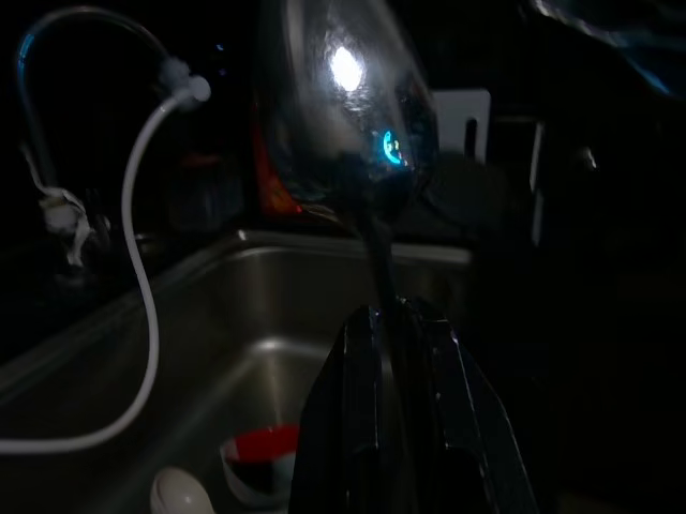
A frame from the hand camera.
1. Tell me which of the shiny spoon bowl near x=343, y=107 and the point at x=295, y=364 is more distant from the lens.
The point at x=295, y=364 is further.
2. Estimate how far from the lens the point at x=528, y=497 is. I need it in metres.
About 0.061 m.
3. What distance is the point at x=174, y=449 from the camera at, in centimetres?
Its depth is about 53.0 cm.
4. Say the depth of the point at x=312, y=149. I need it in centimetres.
Close to 10.9 cm.
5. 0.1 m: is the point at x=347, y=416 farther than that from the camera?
no
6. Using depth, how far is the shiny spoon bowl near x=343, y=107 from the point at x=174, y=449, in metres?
0.543 m
